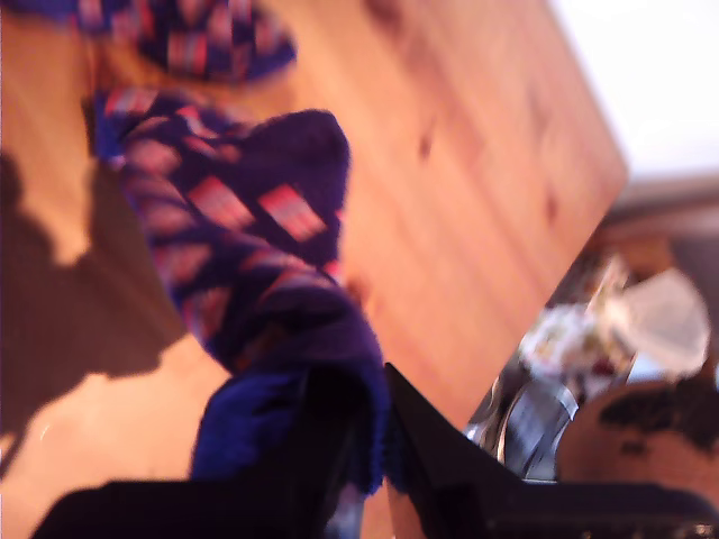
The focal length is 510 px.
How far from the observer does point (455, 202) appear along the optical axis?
1.483 ft

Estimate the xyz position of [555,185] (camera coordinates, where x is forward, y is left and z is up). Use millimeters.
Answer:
(537, -198, 87)

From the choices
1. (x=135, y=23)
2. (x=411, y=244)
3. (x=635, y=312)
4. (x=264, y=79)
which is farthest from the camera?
(x=635, y=312)

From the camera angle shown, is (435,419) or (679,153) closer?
(435,419)

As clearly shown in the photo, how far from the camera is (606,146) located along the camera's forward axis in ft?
1.960

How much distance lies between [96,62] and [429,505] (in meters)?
0.314

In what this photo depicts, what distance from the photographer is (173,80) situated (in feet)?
1.041

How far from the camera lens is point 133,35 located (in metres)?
0.293

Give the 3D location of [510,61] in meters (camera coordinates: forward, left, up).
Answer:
(0.513, -0.144, 0.208)

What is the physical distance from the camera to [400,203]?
416 millimetres

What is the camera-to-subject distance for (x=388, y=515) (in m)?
0.384

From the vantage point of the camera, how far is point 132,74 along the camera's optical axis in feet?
0.999

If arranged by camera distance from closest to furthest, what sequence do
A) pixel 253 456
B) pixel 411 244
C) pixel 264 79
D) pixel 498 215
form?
pixel 253 456 < pixel 264 79 < pixel 411 244 < pixel 498 215

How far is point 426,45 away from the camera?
448 mm

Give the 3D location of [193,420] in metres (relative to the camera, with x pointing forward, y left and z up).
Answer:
(0.308, 0.103, -0.091)

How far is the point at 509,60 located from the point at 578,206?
171mm

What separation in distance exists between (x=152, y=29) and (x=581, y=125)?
458 mm

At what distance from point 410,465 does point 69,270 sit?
255mm

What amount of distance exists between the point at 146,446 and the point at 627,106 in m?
0.552

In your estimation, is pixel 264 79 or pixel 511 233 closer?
pixel 264 79

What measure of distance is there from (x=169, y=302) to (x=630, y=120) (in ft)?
1.674

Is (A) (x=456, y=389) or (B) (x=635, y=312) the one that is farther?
(B) (x=635, y=312)

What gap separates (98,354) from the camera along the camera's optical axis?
28.1 centimetres
